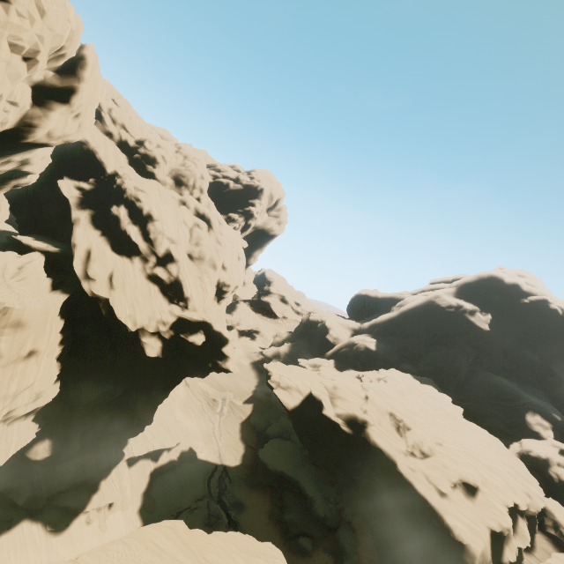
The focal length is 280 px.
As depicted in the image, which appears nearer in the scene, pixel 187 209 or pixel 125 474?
pixel 125 474

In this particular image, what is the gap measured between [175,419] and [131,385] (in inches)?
709

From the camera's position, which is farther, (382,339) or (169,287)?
(382,339)

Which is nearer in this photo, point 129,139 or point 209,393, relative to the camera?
point 129,139

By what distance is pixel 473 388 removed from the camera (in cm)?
5466

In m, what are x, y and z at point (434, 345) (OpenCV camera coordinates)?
(34.17, 14.08, 63.03)

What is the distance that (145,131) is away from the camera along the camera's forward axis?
48656mm

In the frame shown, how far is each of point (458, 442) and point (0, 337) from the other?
49.8m

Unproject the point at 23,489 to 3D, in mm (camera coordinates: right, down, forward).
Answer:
(-23474, 18835, 25594)

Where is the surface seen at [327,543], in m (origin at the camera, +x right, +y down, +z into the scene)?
(5.45, 31.36, 33.84)

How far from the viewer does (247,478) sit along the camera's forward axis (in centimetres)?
4459

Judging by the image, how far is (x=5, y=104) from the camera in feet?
65.4

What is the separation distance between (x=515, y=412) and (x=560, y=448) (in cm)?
837

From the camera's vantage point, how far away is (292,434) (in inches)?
2087

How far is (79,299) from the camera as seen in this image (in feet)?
95.9

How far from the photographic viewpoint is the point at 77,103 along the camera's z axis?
77.0 feet

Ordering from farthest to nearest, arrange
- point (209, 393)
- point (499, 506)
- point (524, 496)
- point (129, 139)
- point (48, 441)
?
point (209, 393) > point (129, 139) > point (524, 496) > point (499, 506) > point (48, 441)

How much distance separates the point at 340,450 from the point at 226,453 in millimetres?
22177

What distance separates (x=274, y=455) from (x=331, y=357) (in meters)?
29.2

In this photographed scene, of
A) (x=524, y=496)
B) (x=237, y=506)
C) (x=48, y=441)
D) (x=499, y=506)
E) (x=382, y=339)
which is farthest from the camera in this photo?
(x=382, y=339)

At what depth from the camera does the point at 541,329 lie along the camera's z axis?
6347cm

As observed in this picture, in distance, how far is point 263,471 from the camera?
45.0 meters

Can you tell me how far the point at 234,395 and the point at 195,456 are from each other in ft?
58.4
